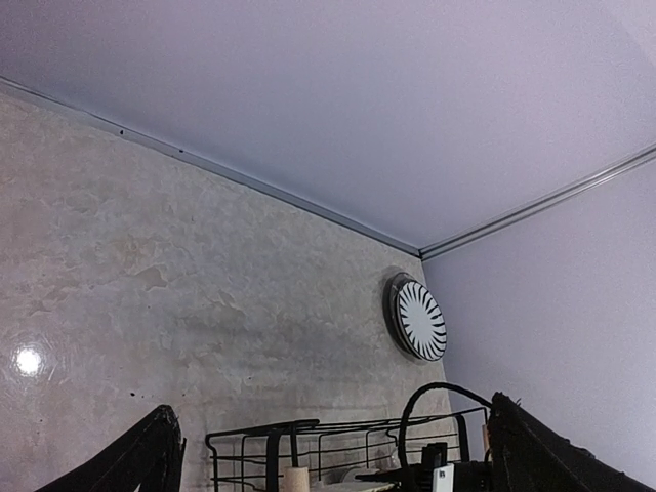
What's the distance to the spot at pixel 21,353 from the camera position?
Approximately 25.2 cm
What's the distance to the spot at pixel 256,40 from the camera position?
Approximately 37.7 cm
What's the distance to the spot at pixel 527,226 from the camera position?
Approximately 91.6 cm
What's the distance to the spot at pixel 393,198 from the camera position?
Approximately 78.2 cm
